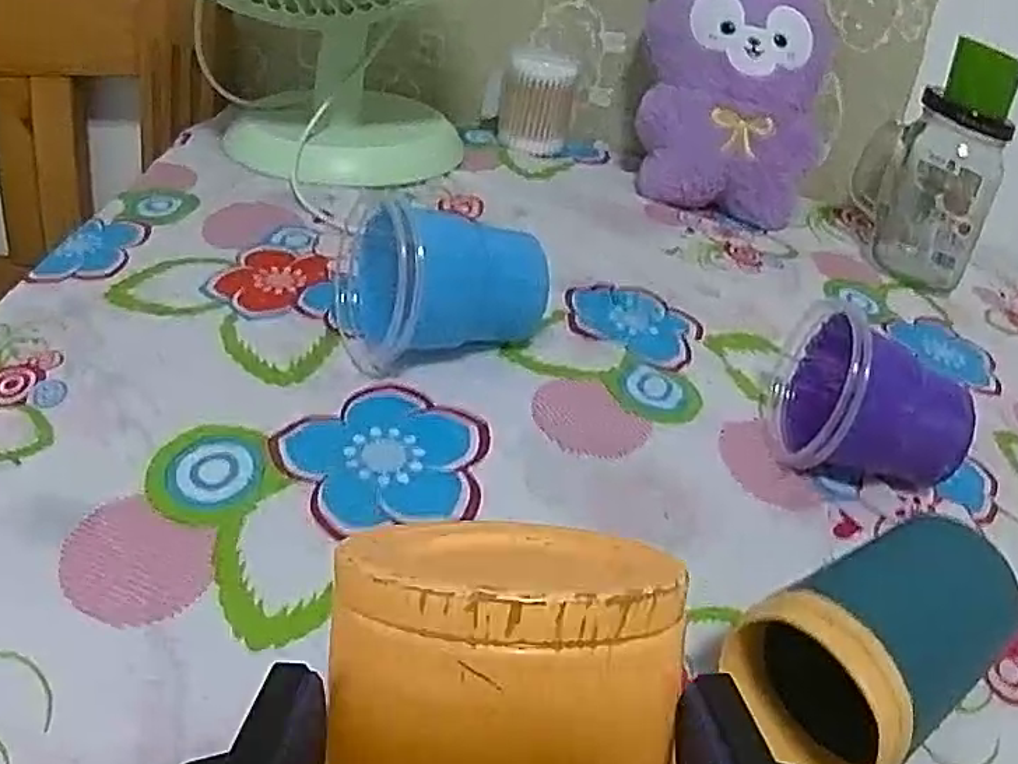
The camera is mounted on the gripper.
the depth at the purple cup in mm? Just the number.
331
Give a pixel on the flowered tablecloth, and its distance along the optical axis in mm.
x=39, y=606, 252 millimetres
